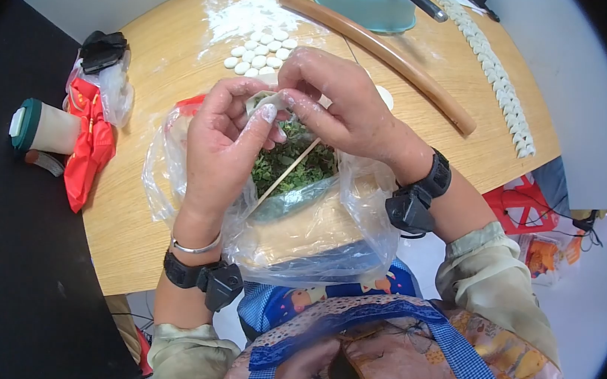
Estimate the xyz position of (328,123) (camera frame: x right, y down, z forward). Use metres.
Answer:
(0.021, -0.053, 0.180)

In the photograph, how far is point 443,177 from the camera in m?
0.208

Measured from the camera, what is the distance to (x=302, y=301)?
1.152 ft

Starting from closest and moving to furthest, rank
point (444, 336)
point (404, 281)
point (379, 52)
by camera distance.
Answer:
1. point (444, 336)
2. point (379, 52)
3. point (404, 281)

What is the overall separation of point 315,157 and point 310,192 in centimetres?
4.6

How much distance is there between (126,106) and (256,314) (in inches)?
17.90

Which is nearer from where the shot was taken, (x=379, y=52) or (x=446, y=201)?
(x=446, y=201)

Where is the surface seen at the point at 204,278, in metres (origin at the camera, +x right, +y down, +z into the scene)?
(-0.108, 0.097, 0.222)

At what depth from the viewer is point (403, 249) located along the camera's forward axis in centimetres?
102.6

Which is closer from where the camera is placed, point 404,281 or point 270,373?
point 270,373

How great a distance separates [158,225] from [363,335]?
321mm

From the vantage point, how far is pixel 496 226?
220mm

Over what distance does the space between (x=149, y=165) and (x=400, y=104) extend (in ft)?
1.155

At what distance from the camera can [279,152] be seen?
28.0cm

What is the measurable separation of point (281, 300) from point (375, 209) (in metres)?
0.258

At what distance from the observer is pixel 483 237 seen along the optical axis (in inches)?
8.63

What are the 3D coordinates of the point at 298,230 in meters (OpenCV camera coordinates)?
(-0.006, 0.050, 0.281)

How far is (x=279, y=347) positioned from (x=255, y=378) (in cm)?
5.1

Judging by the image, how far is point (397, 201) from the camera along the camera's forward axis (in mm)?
217

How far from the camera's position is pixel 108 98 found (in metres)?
0.257

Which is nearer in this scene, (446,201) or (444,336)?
(444,336)

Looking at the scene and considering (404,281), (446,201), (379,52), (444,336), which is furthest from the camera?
(404,281)

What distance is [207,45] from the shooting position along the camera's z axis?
32.6 cm
